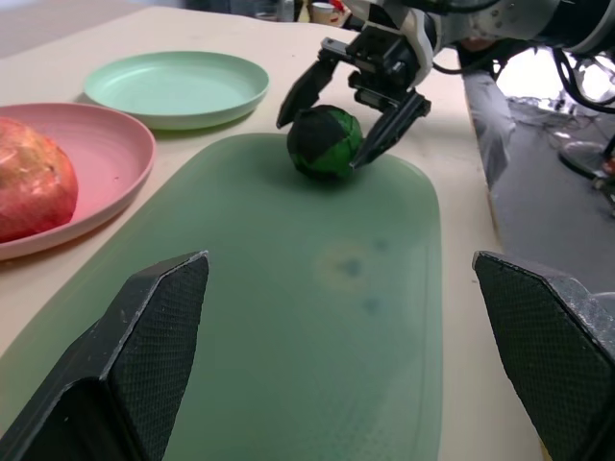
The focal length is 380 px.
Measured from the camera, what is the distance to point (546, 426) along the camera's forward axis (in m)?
0.071

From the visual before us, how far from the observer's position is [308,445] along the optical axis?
156mm

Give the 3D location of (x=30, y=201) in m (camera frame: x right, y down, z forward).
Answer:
(-0.155, -0.017, 0.210)

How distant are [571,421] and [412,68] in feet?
0.898

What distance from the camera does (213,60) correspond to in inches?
18.70

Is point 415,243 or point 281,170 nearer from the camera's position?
point 415,243

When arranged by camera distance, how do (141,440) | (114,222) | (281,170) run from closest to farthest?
(141,440) < (114,222) < (281,170)

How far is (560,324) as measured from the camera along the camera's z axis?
0.068 metres

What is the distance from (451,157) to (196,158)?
0.760ft

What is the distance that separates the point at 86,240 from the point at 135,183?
4.9cm

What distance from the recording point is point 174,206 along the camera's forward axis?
0.885ft

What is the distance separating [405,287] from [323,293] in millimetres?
50

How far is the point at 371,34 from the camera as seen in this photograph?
29.3 cm

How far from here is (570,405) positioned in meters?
0.065

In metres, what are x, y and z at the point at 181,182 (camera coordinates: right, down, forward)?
(-0.097, -0.038, 0.292)

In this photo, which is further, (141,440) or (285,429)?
(285,429)

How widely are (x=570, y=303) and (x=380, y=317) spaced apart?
146mm

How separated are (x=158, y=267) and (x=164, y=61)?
473 millimetres

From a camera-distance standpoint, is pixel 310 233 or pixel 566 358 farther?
pixel 310 233

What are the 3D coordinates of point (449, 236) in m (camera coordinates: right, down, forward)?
(0.100, 0.004, 0.268)

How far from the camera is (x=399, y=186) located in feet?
1.013

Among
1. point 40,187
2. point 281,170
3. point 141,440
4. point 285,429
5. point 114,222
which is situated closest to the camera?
point 141,440

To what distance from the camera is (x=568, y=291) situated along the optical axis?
0.070m
